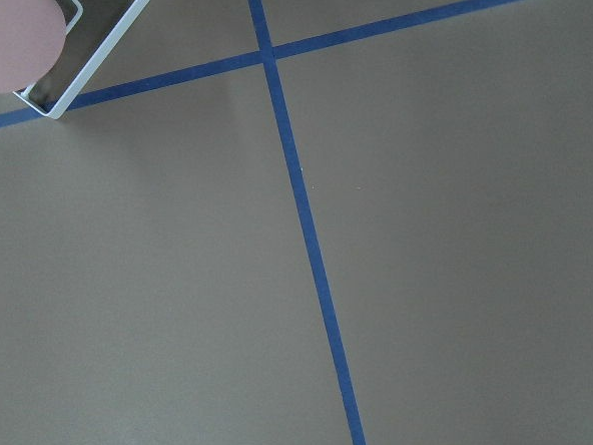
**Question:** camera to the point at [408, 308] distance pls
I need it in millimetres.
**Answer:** Roughly 365 millimetres from the viewpoint.

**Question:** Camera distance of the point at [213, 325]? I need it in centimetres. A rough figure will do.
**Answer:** The depth is 37 centimetres.

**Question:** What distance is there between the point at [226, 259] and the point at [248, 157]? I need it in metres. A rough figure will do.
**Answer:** Looks like 0.08 metres.

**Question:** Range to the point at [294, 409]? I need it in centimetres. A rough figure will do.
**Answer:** About 37 centimetres.

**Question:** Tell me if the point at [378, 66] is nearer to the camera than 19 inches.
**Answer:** yes

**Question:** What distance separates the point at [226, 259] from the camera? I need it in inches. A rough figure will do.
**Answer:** 14 inches.

